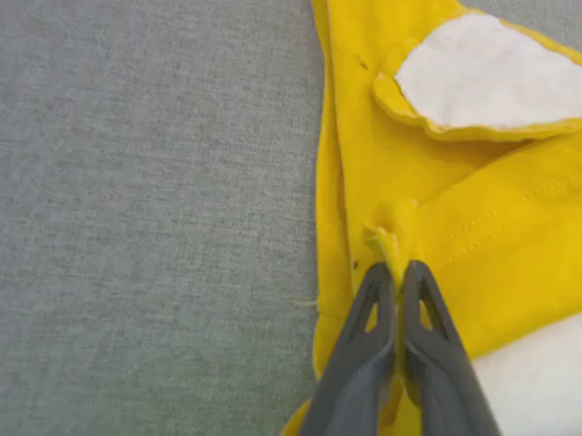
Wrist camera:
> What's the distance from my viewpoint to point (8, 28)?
180 millimeters
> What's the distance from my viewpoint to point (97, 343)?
131 millimeters
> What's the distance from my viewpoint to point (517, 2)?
215 millimeters
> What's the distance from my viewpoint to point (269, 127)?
166 millimeters
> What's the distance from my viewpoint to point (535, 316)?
113 millimeters
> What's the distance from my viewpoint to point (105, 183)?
152 millimeters
